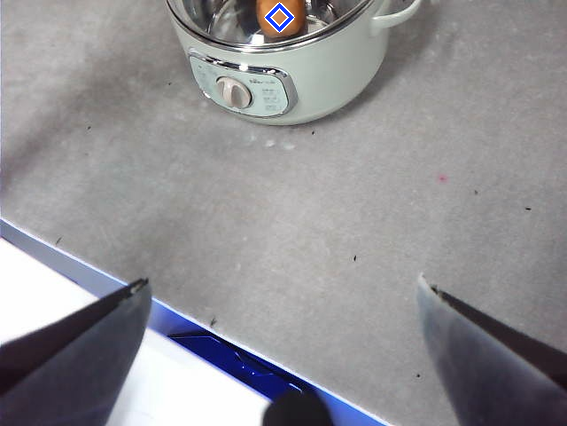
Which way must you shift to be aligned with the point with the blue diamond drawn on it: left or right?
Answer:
Left.
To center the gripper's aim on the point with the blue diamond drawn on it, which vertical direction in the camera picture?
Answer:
Up.
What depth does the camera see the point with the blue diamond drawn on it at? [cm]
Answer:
44.0 cm.
